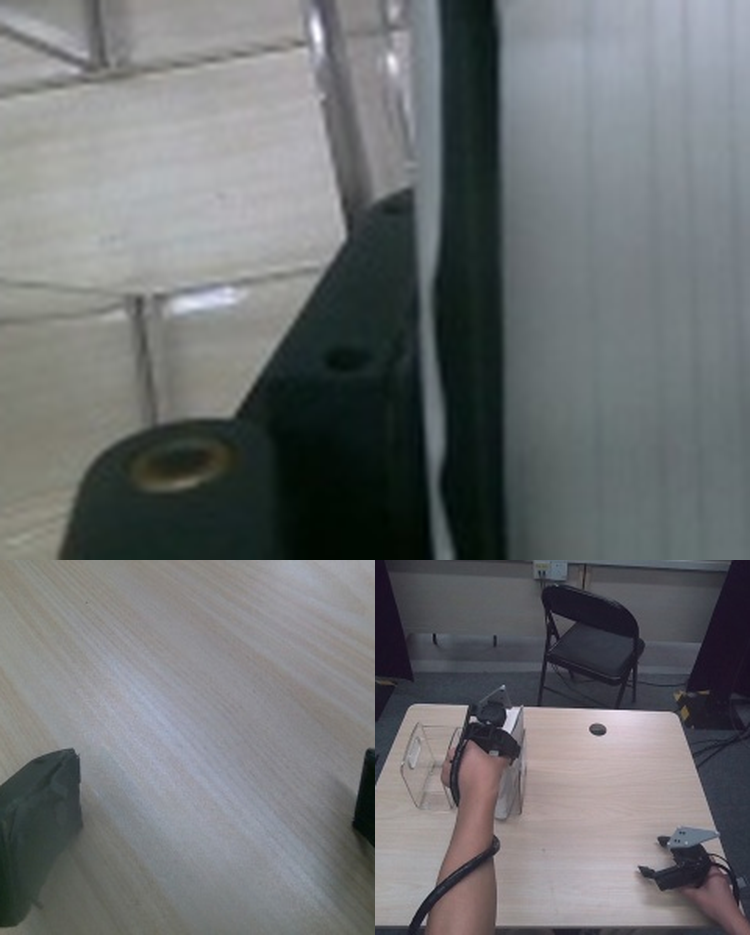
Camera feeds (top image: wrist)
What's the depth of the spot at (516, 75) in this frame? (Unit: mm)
roughly 70 mm
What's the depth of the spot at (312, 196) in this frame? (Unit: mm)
roughly 286 mm
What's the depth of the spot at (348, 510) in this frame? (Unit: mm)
roughly 80 mm
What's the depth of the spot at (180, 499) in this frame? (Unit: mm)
roughly 72 mm
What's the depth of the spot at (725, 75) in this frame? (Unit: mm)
roughly 67 mm
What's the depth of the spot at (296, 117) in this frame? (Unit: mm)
roughly 287 mm
